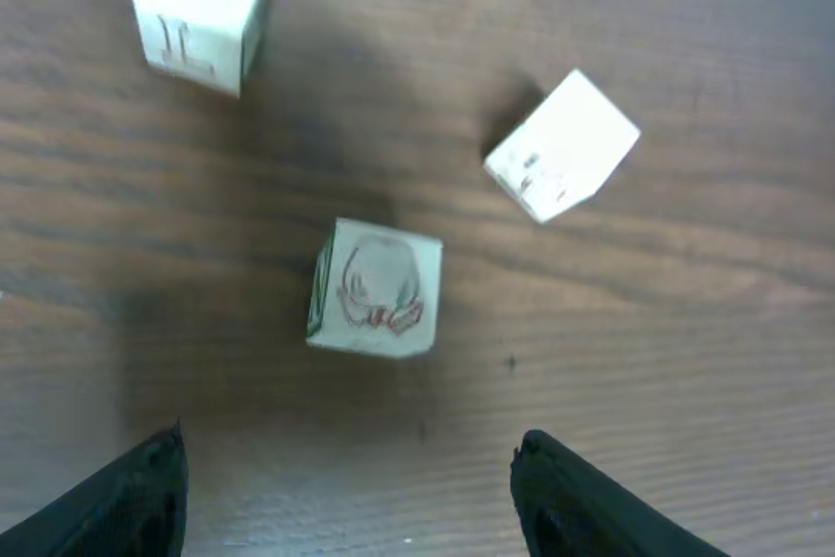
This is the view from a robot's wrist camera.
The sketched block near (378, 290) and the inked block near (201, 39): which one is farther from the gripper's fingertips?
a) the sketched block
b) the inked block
b)

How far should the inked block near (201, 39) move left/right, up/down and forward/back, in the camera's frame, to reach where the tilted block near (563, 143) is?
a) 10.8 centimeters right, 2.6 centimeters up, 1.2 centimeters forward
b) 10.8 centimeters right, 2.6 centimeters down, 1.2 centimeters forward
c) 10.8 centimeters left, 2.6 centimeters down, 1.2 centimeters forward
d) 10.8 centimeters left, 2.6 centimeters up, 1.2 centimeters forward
b)

